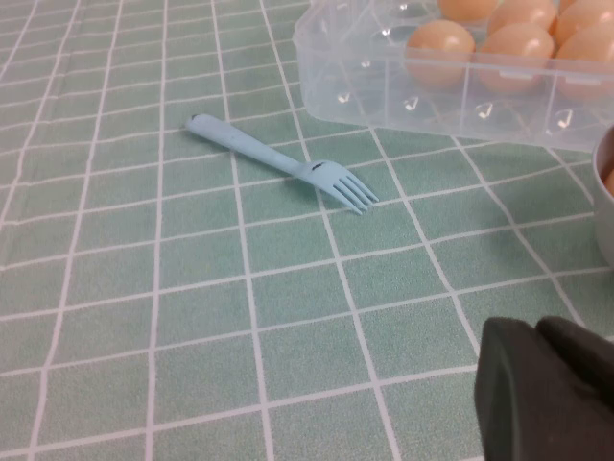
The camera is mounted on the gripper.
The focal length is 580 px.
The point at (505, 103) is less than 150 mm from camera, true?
No
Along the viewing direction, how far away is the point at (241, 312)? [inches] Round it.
Approximately 11 in
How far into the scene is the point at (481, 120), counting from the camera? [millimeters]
Approximately 348 mm
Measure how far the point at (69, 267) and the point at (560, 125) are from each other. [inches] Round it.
Approximately 11 in
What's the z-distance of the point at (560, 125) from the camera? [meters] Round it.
Approximately 0.33 m
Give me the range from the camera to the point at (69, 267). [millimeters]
Approximately 323 mm
